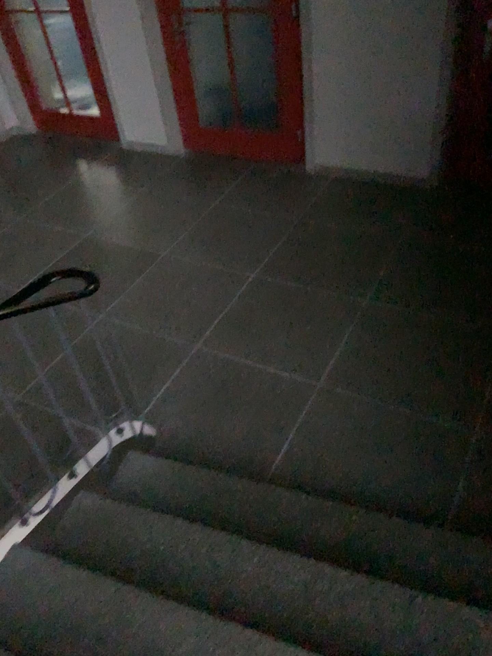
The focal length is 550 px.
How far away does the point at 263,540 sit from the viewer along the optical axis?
1979 millimetres

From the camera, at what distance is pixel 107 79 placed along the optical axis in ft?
15.3

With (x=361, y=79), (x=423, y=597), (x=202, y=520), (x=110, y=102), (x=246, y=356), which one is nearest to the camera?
(x=423, y=597)

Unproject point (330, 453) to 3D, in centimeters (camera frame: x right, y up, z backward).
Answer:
(38, -58, -240)

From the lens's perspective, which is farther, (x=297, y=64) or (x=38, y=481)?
(x=297, y=64)

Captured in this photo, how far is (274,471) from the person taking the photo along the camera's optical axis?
2.35m

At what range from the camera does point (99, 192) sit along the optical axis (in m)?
4.45

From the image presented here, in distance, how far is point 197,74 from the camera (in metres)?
4.39

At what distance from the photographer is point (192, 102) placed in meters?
4.53

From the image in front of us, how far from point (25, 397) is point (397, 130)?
293cm

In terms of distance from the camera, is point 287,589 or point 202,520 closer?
point 287,589

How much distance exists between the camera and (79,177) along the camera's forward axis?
4688mm

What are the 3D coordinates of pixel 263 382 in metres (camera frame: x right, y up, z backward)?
(0.10, -0.31, -2.76)

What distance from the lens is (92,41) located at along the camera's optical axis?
4.48 meters

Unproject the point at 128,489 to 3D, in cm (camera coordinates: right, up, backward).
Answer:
(-46, -66, -214)

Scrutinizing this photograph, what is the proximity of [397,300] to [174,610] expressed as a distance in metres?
2.09

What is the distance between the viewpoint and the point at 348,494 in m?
2.22

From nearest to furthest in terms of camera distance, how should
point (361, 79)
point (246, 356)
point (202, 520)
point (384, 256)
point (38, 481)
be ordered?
1. point (202, 520)
2. point (38, 481)
3. point (246, 356)
4. point (384, 256)
5. point (361, 79)

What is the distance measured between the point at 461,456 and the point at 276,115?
9.70 feet

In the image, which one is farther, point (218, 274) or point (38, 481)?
point (218, 274)

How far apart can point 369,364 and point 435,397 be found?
363mm

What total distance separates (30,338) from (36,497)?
3.31 ft

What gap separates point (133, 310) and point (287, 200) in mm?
1491
